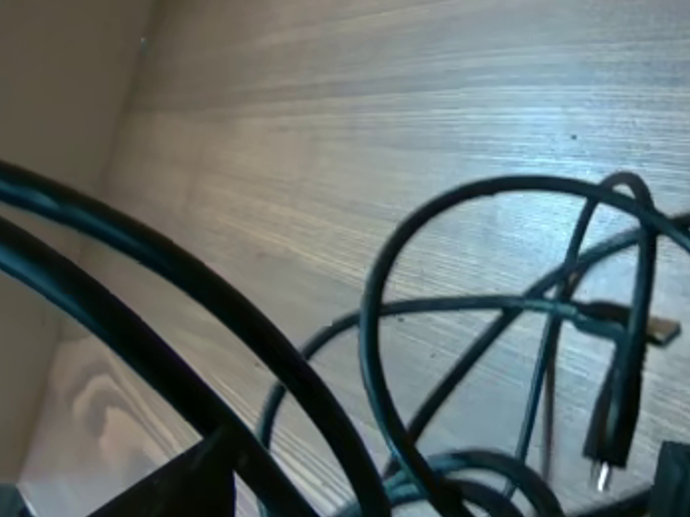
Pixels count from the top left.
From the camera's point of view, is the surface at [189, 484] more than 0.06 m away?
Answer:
yes
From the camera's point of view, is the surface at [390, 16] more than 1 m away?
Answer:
no
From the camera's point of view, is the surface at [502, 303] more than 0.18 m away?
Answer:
yes
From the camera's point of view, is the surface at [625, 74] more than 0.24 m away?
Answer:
yes
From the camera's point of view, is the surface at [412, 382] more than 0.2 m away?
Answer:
yes
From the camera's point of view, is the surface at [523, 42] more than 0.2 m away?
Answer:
yes
